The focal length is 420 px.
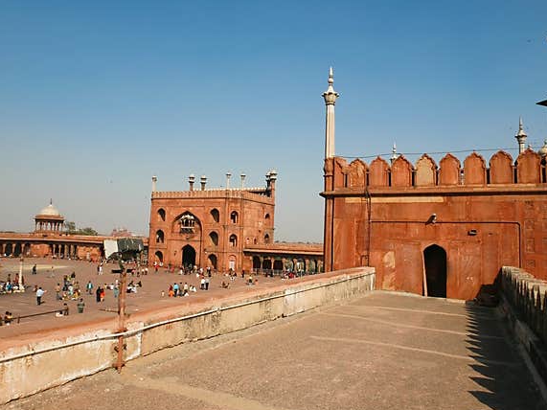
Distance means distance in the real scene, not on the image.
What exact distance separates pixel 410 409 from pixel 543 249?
12093mm

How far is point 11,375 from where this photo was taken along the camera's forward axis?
3.75 meters

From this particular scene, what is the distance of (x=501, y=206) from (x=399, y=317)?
7.09m

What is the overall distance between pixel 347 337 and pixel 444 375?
2.29m

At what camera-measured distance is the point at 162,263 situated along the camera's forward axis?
58580 mm

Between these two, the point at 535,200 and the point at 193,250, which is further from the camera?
the point at 193,250

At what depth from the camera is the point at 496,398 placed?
4.56 meters

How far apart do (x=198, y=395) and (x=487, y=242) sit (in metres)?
12.9

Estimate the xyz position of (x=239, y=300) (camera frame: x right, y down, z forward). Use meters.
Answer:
(-0.61, 1.72, 7.46)

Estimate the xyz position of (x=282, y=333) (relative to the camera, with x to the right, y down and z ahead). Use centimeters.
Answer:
(16, 240, 766)

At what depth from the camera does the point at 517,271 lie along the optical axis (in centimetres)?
1172

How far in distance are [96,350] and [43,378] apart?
0.64 m

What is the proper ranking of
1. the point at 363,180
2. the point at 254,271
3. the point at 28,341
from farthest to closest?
the point at 254,271 > the point at 363,180 > the point at 28,341

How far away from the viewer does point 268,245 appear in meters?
53.5

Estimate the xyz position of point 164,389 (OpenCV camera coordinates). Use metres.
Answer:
(-1.18, 2.01, 4.47)

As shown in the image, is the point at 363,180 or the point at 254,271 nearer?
the point at 363,180

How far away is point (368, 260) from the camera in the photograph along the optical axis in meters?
16.1

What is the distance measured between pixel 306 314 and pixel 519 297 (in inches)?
183

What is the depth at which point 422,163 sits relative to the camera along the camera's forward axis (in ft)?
52.1

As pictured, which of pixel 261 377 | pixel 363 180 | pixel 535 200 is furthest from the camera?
pixel 363 180

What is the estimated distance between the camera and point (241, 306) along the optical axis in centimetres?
754

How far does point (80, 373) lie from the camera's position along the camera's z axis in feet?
14.6

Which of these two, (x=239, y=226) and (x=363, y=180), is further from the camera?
(x=239, y=226)
